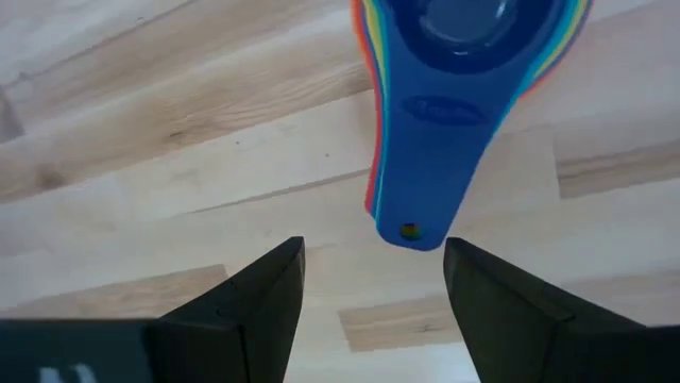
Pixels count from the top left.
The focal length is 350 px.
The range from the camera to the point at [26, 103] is 0.237 meters.
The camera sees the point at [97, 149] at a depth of 0.239 meters.
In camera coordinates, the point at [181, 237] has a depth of 0.251 meters.
